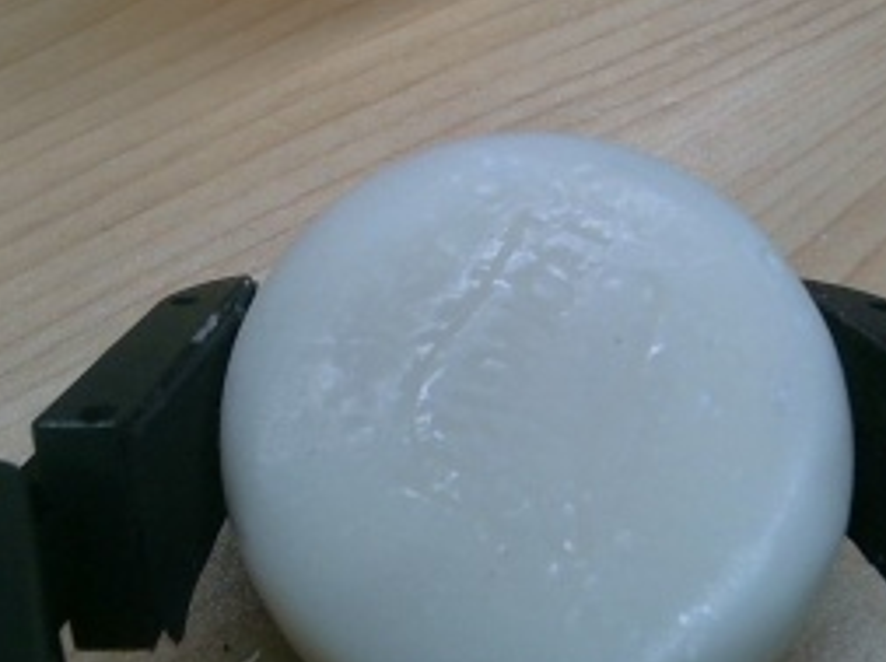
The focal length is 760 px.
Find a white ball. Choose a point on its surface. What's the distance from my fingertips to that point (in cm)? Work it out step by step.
Where the fingertips would meet: pixel (513, 334), depth ~ 11.4 cm
White ball: pixel (537, 415), depth ~ 7.1 cm
Forward = object depth - fingertip depth = 7.1 - 11.4 = -4.3 cm
Right of the fingertips ~ -0.1 cm
Down from the fingertips ~ 0.5 cm
Distance = sqrt(forward**2 + right**2 + down**2) = sqrt((-4.3)**2 + (-0.1)**2 + 0.5**2) = 4.3 cm
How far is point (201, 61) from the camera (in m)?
0.14
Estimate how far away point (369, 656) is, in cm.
6.4
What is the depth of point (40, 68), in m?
0.14
